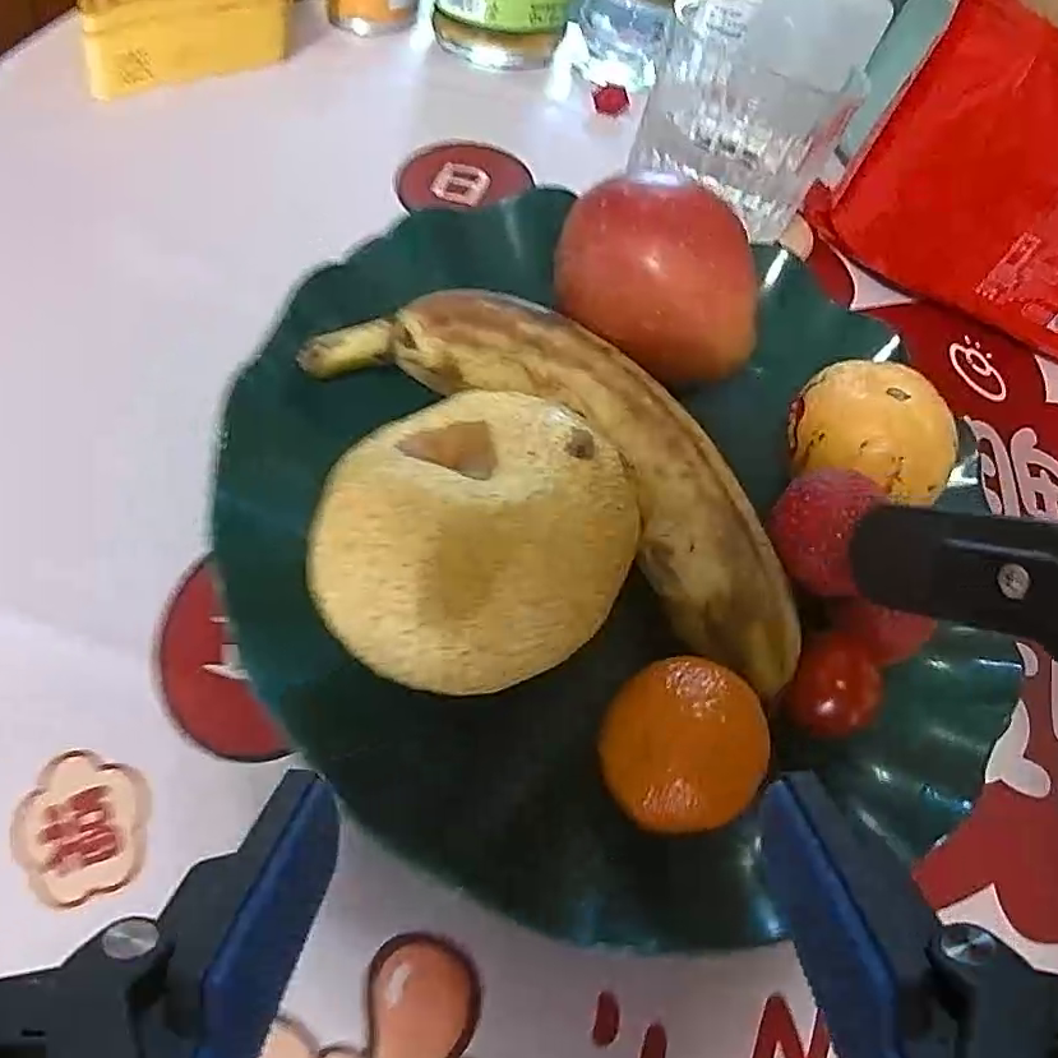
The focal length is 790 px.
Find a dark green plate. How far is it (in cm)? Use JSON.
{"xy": [493, 780], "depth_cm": 17.9}
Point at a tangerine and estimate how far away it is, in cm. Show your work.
Pixel: (683, 744)
Edge pixels: (684, 655), (684, 836)
Size in pixels = 836 - 655 = 181 px
Actual size ≈ 4.1 cm
Distance from the camera = focal length * actual size / size in pixels = 790 * 4.1 / 181 = 17.9 cm
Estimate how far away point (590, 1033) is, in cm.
16.8
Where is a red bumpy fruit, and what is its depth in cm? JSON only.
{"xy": [819, 525], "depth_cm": 19.0}
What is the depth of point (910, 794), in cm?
19.1
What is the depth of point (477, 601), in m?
0.15
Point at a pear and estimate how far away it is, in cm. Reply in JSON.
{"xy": [467, 550], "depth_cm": 14.8}
